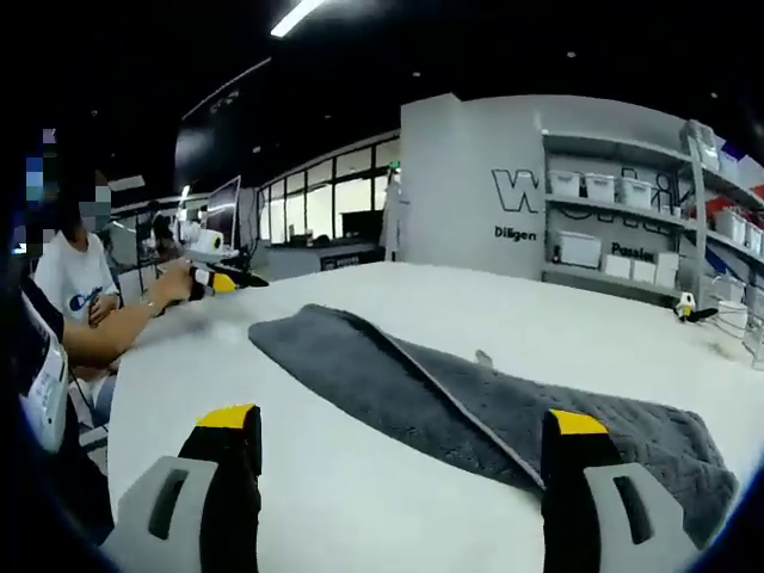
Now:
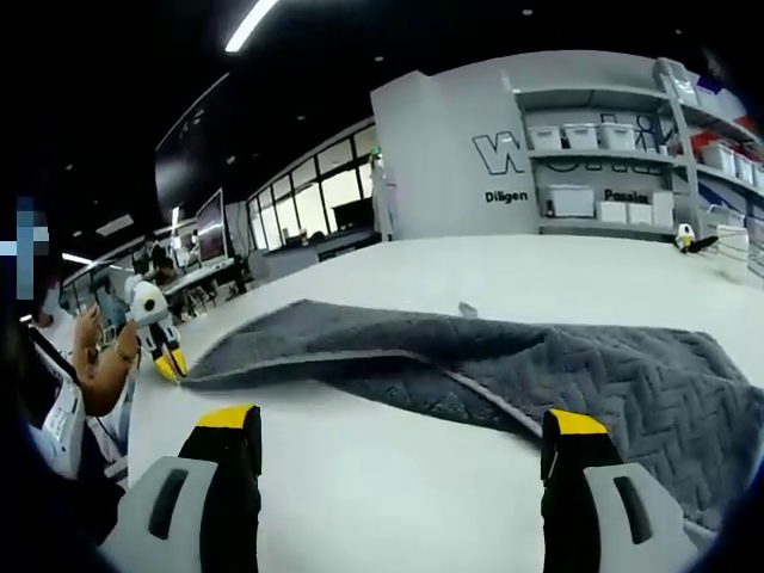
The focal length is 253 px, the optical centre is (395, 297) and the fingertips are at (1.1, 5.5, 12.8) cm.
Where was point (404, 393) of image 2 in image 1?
[419, 436]
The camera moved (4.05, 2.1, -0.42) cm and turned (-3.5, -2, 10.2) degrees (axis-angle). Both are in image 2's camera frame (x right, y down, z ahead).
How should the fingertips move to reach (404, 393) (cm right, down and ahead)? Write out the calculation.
Match in image 1: (419, 436)
Lens distortion: too large to triangulate
Depth by eye ≈ 20.2 cm
Right of the camera ≈ 0.7 cm
Down from the camera ≈ 8.1 cm
From the fingertips = (right, down, depth) − fingertips = (0.7, 8.1, 20.2) − (1.1, 5.5, 12.8) = (-0.4, 2.6, 7.4) cm
Is that point where the fingertips would close? no
